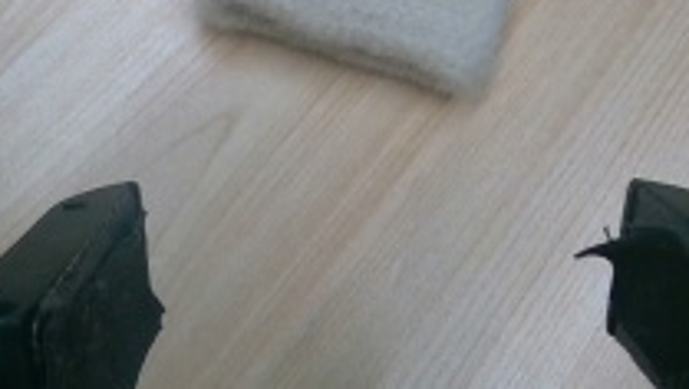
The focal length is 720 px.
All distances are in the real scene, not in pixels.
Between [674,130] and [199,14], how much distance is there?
0.130m

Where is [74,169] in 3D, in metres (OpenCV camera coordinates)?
(-0.064, -0.006, 0.168)

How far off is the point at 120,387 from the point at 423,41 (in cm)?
12.4

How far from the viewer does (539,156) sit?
0.188 metres

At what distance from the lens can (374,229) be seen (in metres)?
0.175

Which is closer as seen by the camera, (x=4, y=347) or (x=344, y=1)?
(x=4, y=347)

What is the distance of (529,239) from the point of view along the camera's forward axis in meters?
0.180

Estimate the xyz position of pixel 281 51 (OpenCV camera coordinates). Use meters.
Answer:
(-0.016, -0.037, 0.187)

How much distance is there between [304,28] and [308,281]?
0.064 meters

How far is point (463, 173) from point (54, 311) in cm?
12.6

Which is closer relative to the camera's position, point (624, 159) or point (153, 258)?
point (153, 258)

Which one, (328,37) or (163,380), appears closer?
(163,380)

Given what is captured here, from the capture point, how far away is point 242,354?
0.161 meters

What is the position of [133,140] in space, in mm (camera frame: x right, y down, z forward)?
(-51, -13, 173)

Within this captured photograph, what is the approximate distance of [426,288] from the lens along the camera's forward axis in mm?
172

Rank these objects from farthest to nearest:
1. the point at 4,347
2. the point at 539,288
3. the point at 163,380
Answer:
the point at 539,288, the point at 163,380, the point at 4,347

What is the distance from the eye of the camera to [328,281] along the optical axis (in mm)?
169

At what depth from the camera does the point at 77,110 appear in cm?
17.3

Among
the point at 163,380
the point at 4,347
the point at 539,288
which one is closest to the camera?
the point at 4,347

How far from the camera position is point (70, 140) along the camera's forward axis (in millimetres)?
171

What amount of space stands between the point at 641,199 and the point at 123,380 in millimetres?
76

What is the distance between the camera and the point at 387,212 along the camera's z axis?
17.7 cm

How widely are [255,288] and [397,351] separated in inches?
1.43
